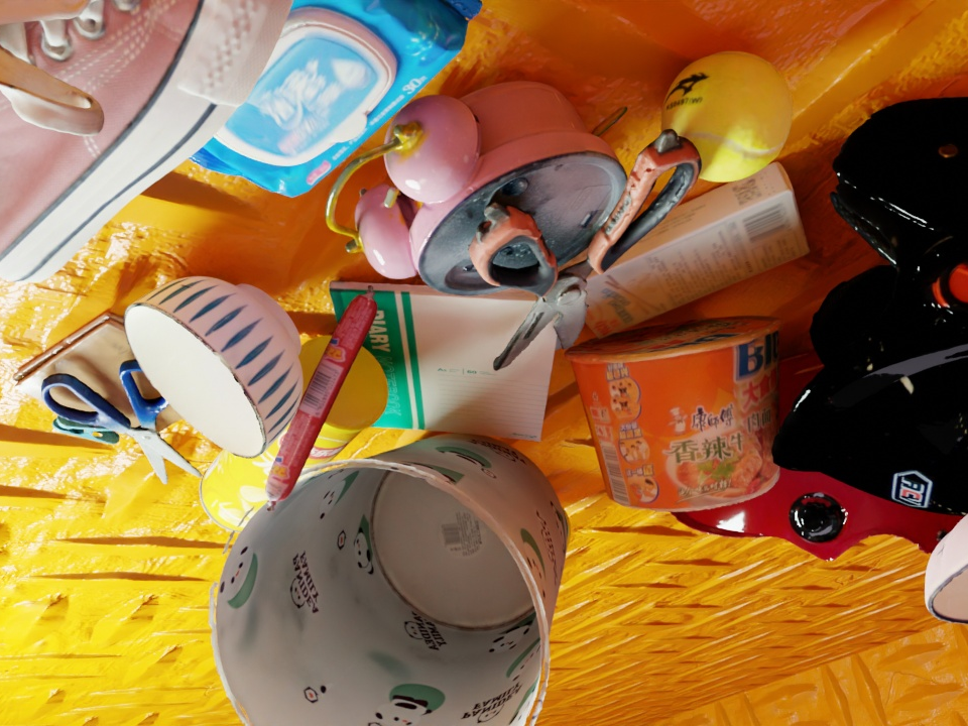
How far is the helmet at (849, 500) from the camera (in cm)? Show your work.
Opposite edges: (780, 393), (960, 517)
Physical size parallel to the image plane ~ 18.2 cm
Apparent size = sqrt((960 - 780)**2 + (517 - 393)**2) = 219 px
Focal length ~ 930 px
Depth = focal length * physical size / apparent size = 930 * 18.2 / 219 = 77.3 cm
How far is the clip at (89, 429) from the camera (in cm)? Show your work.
Opposite edges: (52, 423), (119, 439)
Physical size parallel to the image plane ~ 5.1 cm
Apparent size = sqrt((119 - 52)**2 + (439 - 423)**2) = 69 px
Depth = focal length * physical size / apparent size = 930 * 5.1 / 69 = 68.7 cm
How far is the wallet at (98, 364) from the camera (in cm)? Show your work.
Opposite edges: (93, 318), (159, 431)
Physical size parallel to the image plane ~ 9.0 cm
Apparent size = sqrt((159 - 93)**2 + (431 - 318)**2) = 131 px
Depth = focal length * physical size / apparent size = 930 * 9.0 / 131 = 63.9 cm
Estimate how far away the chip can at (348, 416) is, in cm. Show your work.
Opposite edges: (366, 348), (224, 529)
Physical size parallel to the image plane ~ 17.2 cm
Apparent size = sqrt((366 - 224)**2 + (529 - 348)**2) = 230 px
Depth = focal length * physical size / apparent size = 930 * 17.2 / 230 = 69.5 cm
